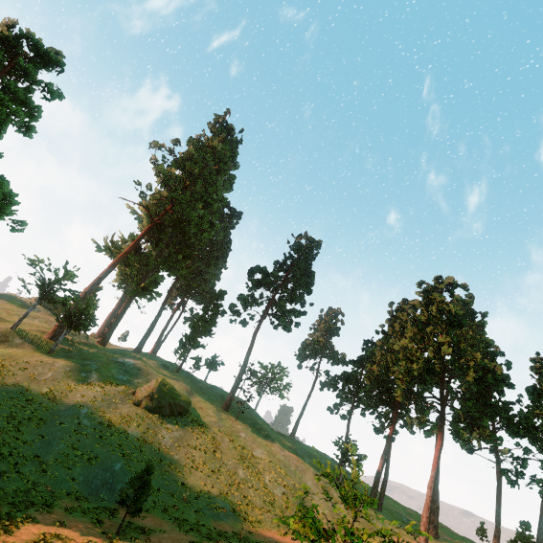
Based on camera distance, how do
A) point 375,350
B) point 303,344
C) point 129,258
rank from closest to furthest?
point 375,350 → point 129,258 → point 303,344

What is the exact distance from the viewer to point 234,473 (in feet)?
94.2

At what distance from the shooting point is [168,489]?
23169 mm

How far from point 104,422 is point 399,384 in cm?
3004

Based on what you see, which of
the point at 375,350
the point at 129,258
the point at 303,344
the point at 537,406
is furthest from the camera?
the point at 303,344

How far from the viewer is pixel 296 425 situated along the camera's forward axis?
201ft

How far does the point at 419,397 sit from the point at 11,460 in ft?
119

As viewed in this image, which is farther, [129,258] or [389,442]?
[129,258]

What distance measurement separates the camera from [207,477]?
2628cm

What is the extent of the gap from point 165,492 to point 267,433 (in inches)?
888

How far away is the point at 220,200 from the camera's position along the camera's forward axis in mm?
57901

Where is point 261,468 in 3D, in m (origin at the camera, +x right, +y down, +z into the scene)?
(-1.07, 20.80, 31.82)

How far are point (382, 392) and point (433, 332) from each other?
13.8 m

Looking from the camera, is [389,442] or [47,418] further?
[389,442]

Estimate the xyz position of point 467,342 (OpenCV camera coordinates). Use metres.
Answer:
(30.71, 11.14, 48.98)

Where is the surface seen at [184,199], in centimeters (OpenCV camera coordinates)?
(-1415, -1158, 4923)

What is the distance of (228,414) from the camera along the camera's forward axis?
43124mm

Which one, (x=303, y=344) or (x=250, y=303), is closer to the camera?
(x=250, y=303)

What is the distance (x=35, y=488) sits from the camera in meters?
17.8

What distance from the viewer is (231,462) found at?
30002mm

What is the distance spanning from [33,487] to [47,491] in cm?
86

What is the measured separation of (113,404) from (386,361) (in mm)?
35607

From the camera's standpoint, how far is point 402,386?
33639 mm
